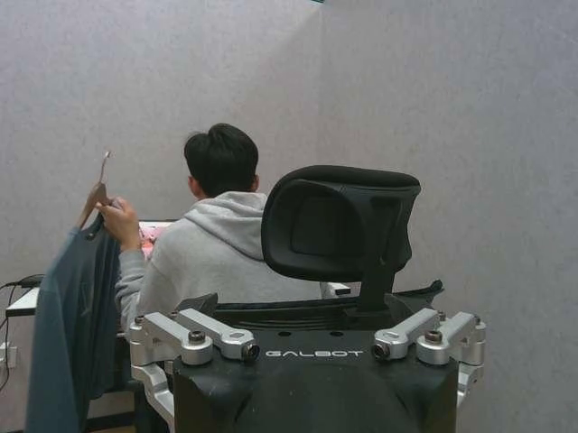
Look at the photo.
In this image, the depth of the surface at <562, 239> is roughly 825 millimetres.
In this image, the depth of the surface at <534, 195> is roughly 884 millimetres.
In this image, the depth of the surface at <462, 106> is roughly 1076 millimetres.
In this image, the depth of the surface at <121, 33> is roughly 1603 millimetres.
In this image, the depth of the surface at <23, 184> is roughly 1507 millimetres.
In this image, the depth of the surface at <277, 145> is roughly 1889 millimetres.
